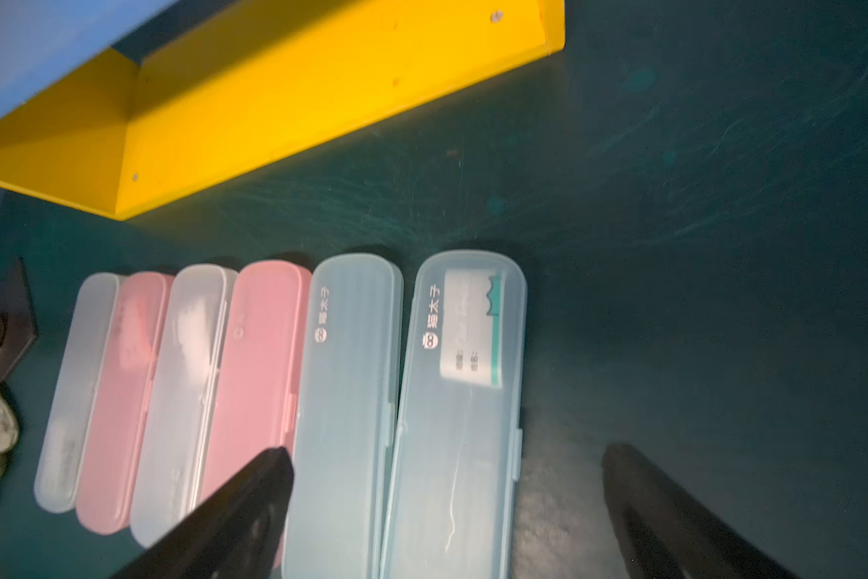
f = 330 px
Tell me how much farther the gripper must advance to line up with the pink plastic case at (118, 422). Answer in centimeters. about 15.8 cm
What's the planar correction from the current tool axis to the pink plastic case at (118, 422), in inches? 12.0 in left, then 6.4 in down
